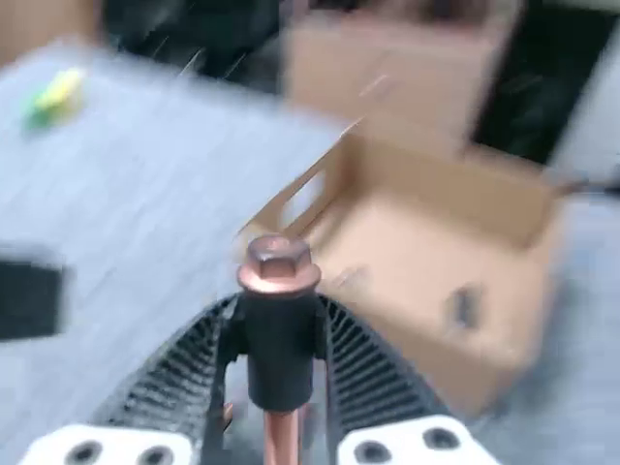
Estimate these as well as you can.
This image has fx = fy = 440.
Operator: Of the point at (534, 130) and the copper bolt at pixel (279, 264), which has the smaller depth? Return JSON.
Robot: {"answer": "copper bolt at pixel (279, 264)"}
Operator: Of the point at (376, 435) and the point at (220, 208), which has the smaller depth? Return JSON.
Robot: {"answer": "point at (376, 435)"}
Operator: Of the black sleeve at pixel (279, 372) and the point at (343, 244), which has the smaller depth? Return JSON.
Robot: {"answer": "black sleeve at pixel (279, 372)"}
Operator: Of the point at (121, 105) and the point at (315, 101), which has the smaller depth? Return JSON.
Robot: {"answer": "point at (121, 105)"}
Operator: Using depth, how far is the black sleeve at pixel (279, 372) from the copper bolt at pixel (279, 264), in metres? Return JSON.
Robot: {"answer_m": 0.032}
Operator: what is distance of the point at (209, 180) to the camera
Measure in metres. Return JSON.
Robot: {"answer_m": 0.425}
